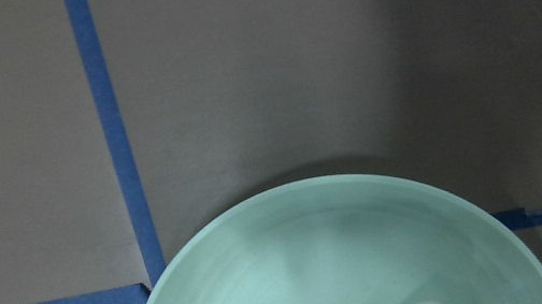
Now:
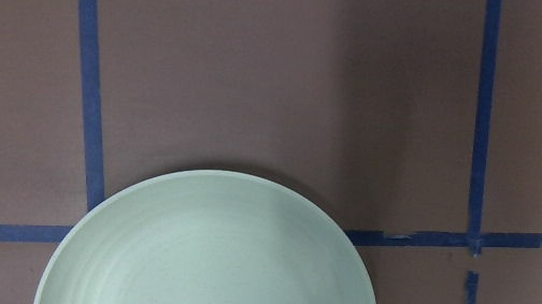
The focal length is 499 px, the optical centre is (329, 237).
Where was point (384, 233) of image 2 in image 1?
[526, 210]
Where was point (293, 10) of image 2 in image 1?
out of view
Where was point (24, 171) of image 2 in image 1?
[63, 233]
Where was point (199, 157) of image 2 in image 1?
[258, 167]
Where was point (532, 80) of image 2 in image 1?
out of view
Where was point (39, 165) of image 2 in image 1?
[77, 223]
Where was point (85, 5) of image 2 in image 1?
[75, 10]
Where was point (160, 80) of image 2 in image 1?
[187, 79]
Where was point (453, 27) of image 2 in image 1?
out of view
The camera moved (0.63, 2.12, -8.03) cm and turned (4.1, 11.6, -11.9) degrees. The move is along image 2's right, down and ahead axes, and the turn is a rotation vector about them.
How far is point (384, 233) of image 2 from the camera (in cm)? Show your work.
Same point in image 1: (526, 210)
Lens distortion: small
With the camera's turn undone = (526, 210) rotated by (-4.1, -11.6, 11.9) degrees = (415, 275)
Disparity in y = 275 - 233 = 42 px
Pixels from centre = 275 - 237 = 38 px
Depth = (focal length * move down - pixels from centre * move ahead) / disparity = (499 * 2.12 - 38 * (-8.03)) / 42 = (1057.88 - (-305.14)) / 42 = 1363.02 / 42 = 32.5 cm
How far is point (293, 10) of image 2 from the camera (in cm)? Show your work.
Same point in image 1: out of view, so can't triangulate
Depth by eye ~ 29.5 cm
